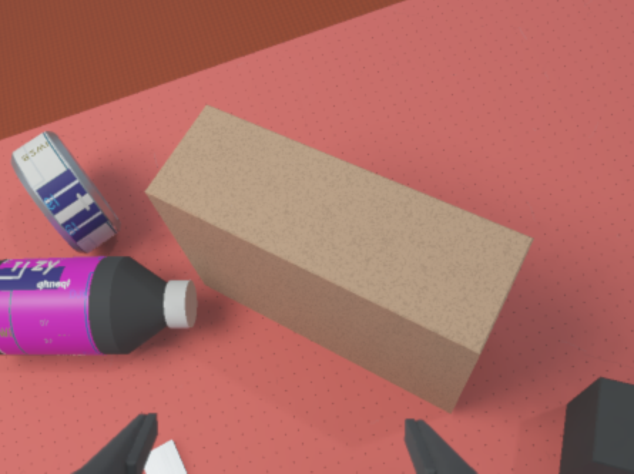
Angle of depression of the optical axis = 65°
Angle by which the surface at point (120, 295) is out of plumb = 55°
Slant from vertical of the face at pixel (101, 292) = 85°
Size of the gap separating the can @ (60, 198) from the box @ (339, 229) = 6.2 cm
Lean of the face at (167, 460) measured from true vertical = 90°
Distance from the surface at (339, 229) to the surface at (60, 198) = 19.6 cm
